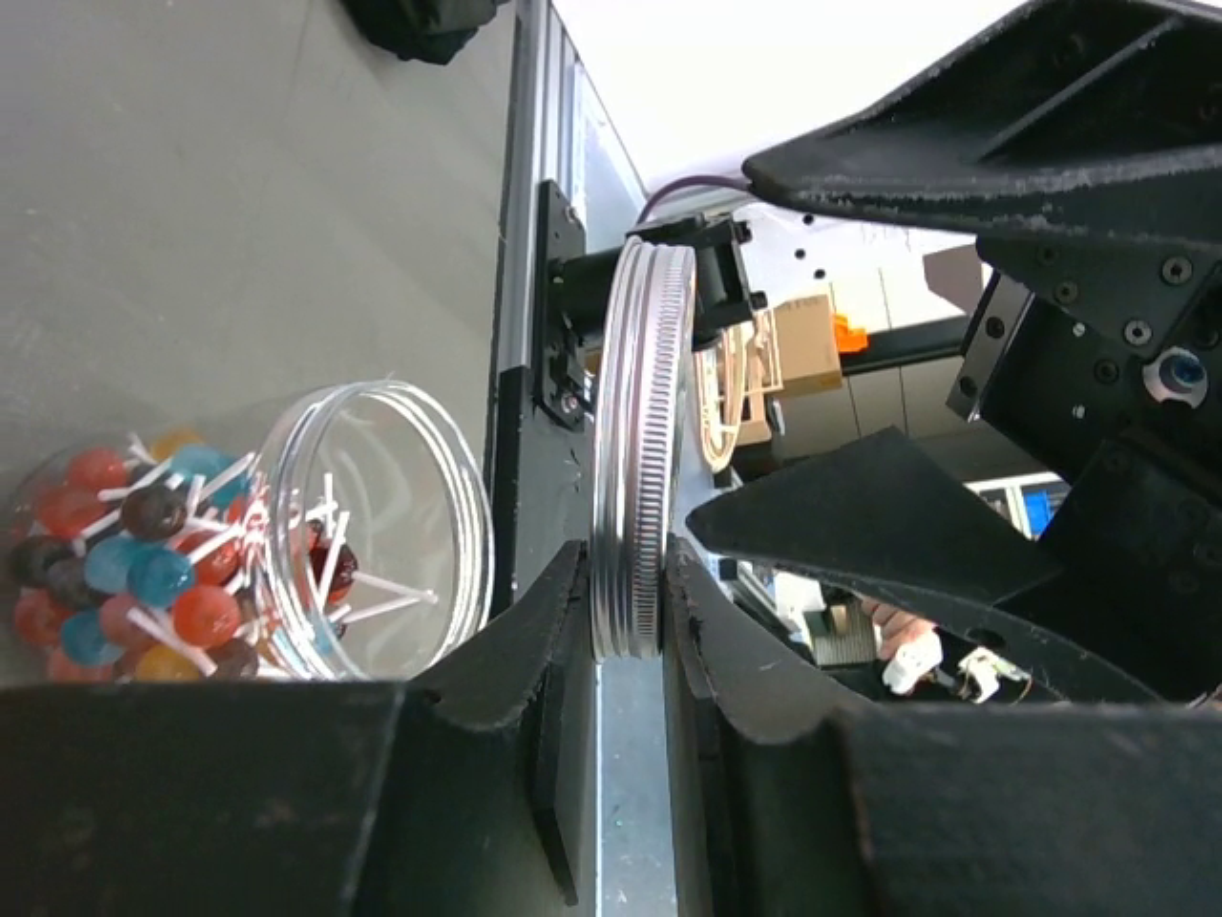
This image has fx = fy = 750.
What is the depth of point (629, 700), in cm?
57.8
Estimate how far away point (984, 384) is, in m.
0.204
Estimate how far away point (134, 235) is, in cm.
24.1
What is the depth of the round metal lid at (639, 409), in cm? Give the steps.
Physical size ≈ 7.2 cm
Edge pixels: (614, 655), (657, 247)
Size in pixels = √((657 − 614)² + (655 − 247)²) = 410 px
Depth = focal length × physical size ÷ size in pixels = 750 × 7.2 ÷ 410 = 13.2 cm
